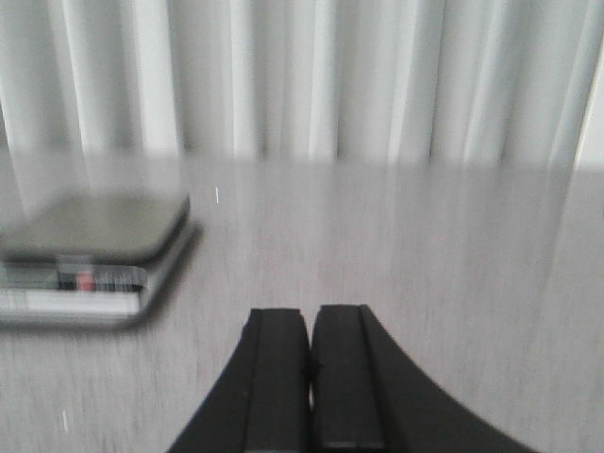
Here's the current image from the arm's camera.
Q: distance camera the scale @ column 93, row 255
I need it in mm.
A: The scale @ column 93, row 255 appears at a camera distance of 374 millimeters.
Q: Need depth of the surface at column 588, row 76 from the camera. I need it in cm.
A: From the lens, the surface at column 588, row 76 is about 75.7 centimeters away.
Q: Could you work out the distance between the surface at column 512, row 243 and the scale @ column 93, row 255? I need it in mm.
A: The surface at column 512, row 243 and the scale @ column 93, row 255 sit about 413 millimeters from each other.
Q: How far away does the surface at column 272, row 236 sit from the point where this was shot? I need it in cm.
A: The surface at column 272, row 236 lies at roughly 50.4 centimeters from the camera.
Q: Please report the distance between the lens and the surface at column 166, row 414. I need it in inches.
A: The depth of the surface at column 166, row 414 is 10.6 inches.
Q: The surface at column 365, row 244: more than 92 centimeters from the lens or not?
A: No.
